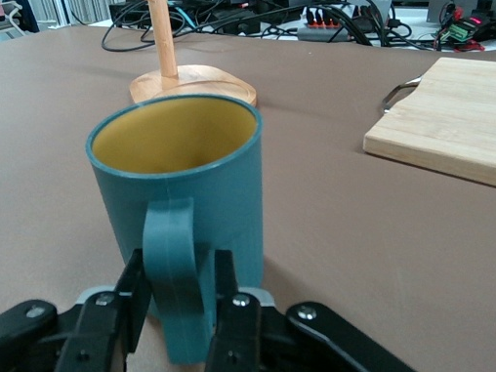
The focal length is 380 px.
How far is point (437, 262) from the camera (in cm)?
20.9
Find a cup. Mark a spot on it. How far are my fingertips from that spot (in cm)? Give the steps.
Where the fingertips would meet: pixel (180, 286), depth: about 16.4 cm
Cup: pixel (176, 160), depth: about 21.8 cm
Ahead = object depth - fingertip depth = 21.8 - 16.4 = 5.4 cm
Right of the fingertips: about -0.6 cm
Down from the fingertips: about -5.2 cm
Total distance = sqrt(ahead^2 + right^2 + down^2) = sqrt(5.4^2 + (-0.6)^2 + (-5.2)^2) = 7.5 cm
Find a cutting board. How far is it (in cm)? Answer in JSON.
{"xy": [451, 128], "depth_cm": 30.5}
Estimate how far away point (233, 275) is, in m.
0.137
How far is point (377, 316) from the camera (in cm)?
18.5
